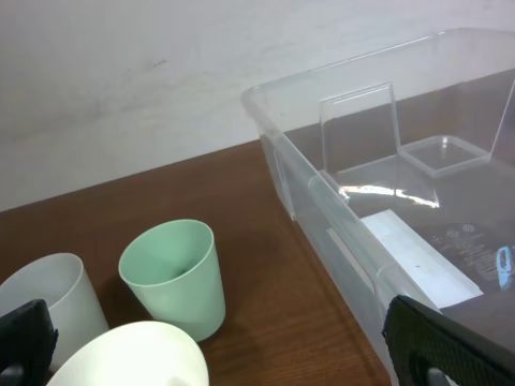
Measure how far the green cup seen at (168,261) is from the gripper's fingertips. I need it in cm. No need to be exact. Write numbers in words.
twenty-three centimetres
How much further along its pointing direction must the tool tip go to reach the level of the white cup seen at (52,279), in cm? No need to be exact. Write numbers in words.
eighteen centimetres
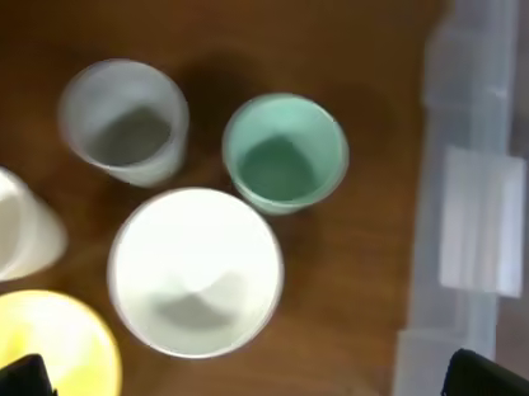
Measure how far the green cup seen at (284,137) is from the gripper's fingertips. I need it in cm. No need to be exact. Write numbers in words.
twenty-six centimetres
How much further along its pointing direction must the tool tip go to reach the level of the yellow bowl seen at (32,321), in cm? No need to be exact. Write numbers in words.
eighteen centimetres
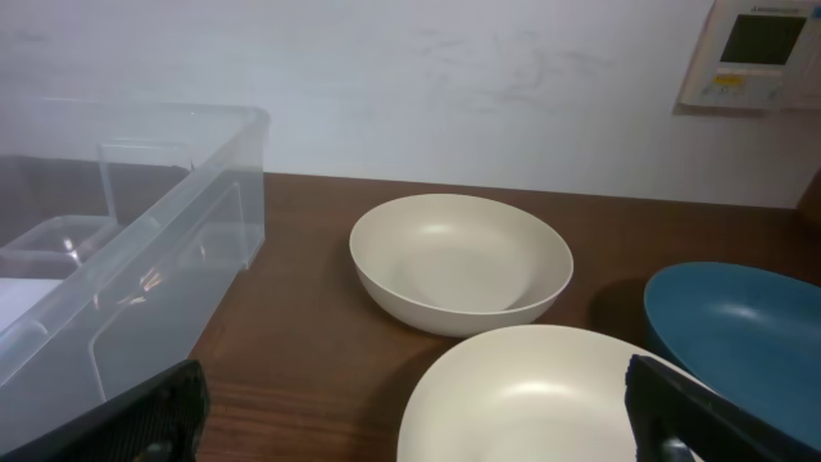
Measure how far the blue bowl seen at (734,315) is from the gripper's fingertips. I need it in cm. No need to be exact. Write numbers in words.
forty-one centimetres
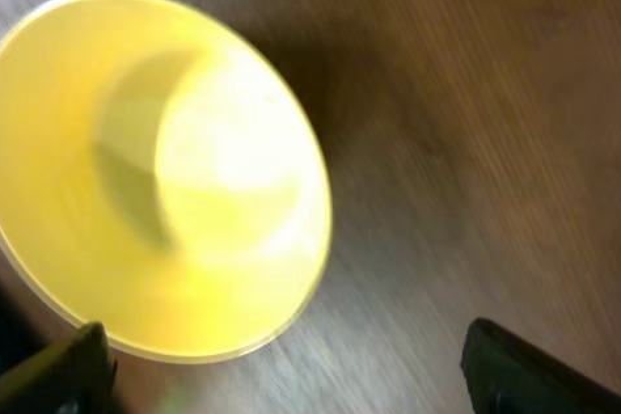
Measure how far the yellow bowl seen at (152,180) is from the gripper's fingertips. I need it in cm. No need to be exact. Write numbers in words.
eleven centimetres
